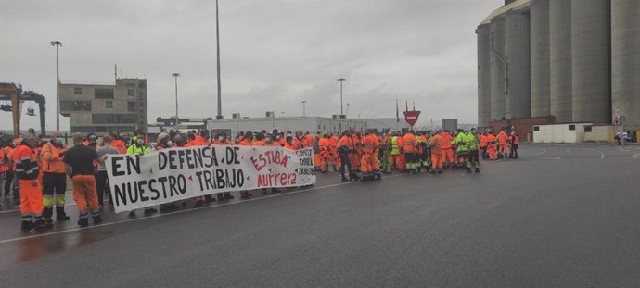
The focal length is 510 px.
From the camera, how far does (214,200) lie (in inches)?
502

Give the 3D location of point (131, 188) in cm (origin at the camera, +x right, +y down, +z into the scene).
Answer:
(-395, 93, 1058)

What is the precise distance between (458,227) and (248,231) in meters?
3.44

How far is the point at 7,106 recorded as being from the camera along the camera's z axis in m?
55.1

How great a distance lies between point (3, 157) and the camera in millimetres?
13641

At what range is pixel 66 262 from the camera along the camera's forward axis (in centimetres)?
671

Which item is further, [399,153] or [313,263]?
[399,153]

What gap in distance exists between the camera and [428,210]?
9938 mm

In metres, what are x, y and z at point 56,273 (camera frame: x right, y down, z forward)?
(-3.21, 1.58, 6.16)

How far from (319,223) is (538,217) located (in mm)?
3909

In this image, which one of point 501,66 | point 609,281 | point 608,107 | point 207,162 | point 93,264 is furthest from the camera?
point 501,66

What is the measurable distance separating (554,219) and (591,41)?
167ft

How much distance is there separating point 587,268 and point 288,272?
345 centimetres

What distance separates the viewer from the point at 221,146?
12.9 m

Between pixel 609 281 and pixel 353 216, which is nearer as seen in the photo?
pixel 609 281

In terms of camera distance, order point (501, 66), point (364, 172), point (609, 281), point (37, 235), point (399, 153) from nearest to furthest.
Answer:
point (609, 281) → point (37, 235) → point (364, 172) → point (399, 153) → point (501, 66)

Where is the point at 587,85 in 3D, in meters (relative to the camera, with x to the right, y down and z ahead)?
(27.83, -6.08, 52.59)

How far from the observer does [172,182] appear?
11445mm

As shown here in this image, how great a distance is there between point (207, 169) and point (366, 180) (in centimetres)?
633

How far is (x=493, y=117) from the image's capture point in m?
73.2

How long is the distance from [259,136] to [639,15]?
4304cm

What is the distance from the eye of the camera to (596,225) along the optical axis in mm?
8172

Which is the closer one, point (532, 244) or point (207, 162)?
point (532, 244)
